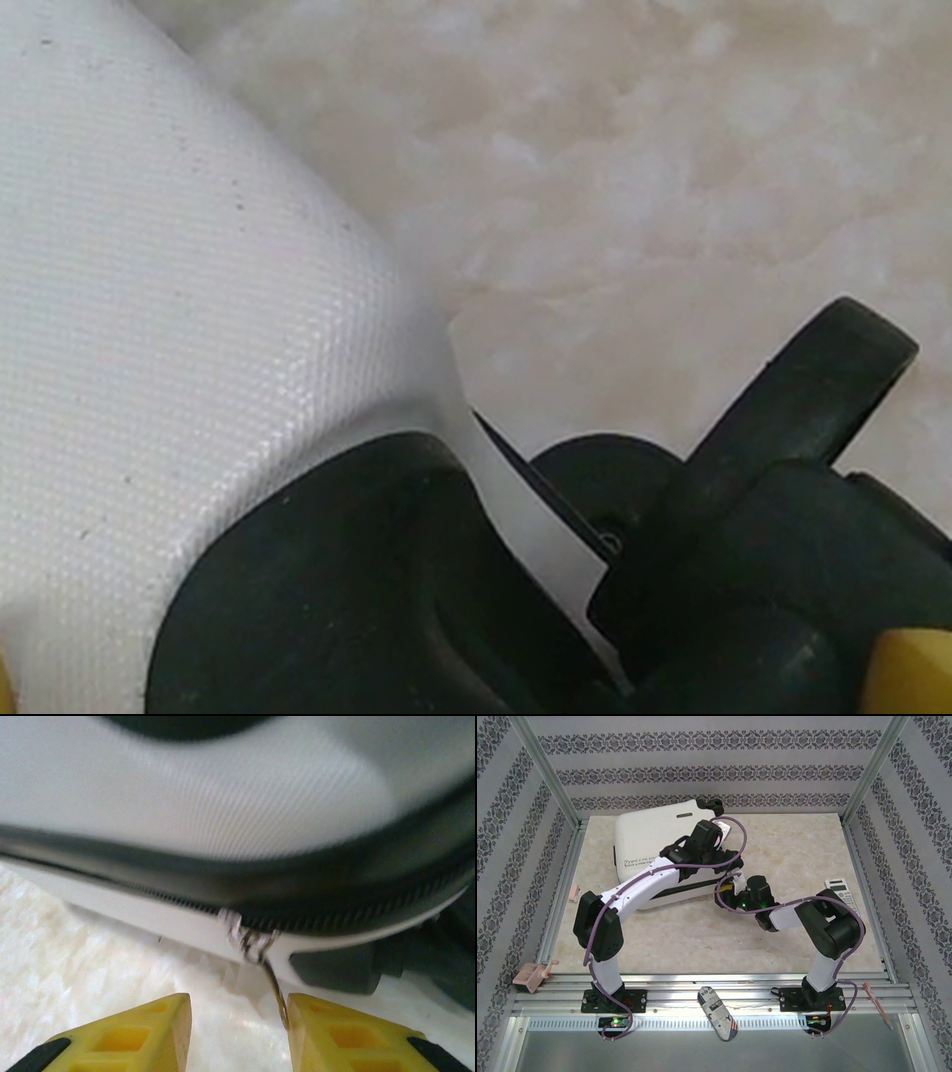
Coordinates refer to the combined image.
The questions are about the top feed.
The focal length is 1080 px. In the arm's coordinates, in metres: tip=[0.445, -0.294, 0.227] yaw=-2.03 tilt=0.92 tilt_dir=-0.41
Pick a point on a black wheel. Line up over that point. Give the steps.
Black wheel: pixel (808, 442)
Spot straight below the gripper: (431, 680)
Offset right in the picture ≈ 0.043 m
Offset up in the picture ≈ 0.029 m
Picture right, in the arm's axes = (cos(yaw), sin(yaw)) = (cos(-2.03), sin(-2.03)) = (-0.443, -0.896)
Picture up, in the arm's axes = (-sin(yaw), cos(yaw)) = (0.896, -0.443)
Move = offset right * picture right + offset up * picture up = 0.043 * (-0.443, -0.896) + 0.029 * (0.896, -0.443) = (0.007, -0.051) m
Goal = tip + move = (0.445, -0.294) + (0.007, -0.051) = (0.452, -0.345) m
Distance to move = sqrt(0.007^2 + (-0.051)^2) = 0.051 m
Lined up before the move (within 0.02 m)? 0.051 >= 0.02, so no
